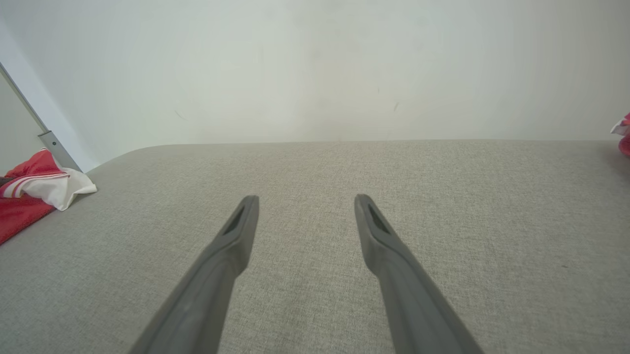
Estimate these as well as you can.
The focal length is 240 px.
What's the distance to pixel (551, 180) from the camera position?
The depth of pixel (551, 180) is 7.8 inches.
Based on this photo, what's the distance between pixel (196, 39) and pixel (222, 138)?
As the crow flies, pixel (196, 39) to pixel (222, 138) is 9.0 inches.
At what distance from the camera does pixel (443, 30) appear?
Pixel (443, 30) appears at a camera distance of 14.2 inches.
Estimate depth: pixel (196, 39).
The camera sees pixel (196, 39) at a depth of 19.7 inches.
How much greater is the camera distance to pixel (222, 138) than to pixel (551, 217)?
Relative to pixel (551, 217), pixel (222, 138) is further back by 17.9 inches.
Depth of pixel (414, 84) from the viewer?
Pixel (414, 84) has a depth from the camera of 16.2 inches.
